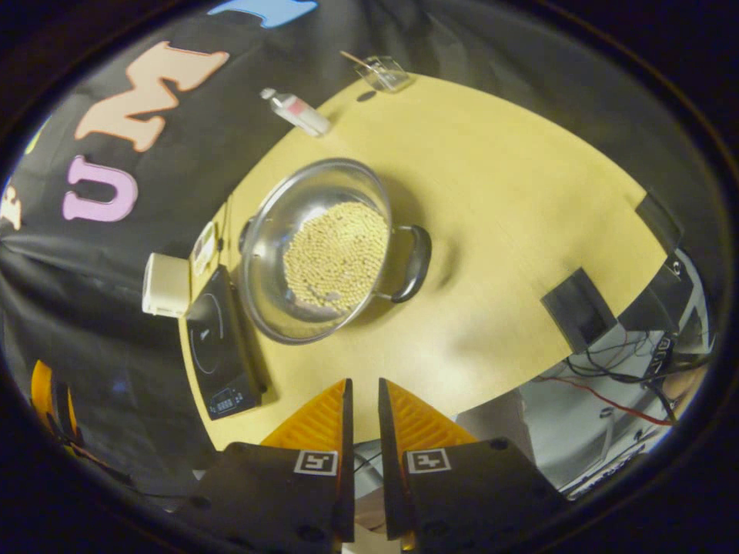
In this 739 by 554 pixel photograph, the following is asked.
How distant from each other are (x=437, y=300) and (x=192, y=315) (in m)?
0.584

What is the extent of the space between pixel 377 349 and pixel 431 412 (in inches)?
7.79

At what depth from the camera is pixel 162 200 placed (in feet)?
1.662

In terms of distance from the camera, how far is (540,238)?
0.713 feet

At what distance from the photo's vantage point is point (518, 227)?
233mm

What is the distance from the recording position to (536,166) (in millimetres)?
228

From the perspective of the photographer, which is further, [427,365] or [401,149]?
[401,149]

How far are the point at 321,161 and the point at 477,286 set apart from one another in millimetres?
279

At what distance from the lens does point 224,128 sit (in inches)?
17.31

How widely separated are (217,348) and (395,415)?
1.476 ft

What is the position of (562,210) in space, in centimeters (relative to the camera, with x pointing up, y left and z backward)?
(8.7, -21.9, -20.6)

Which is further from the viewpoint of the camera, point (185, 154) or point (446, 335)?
point (185, 154)

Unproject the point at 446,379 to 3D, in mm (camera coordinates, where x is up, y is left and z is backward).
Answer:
(-125, -85, -237)

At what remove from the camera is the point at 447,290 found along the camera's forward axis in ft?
0.861

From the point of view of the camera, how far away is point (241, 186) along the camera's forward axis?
0.618 meters

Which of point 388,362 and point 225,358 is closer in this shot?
point 388,362

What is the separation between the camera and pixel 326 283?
346 mm

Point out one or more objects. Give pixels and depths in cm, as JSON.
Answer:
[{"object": "black induction cooktop", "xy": [216, 346], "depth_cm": 40.7}, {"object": "bean-filled steel pot", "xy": [317, 246], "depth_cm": 36.9}, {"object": "yellow wooden tabletop", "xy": [483, 230], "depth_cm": 25.4}]
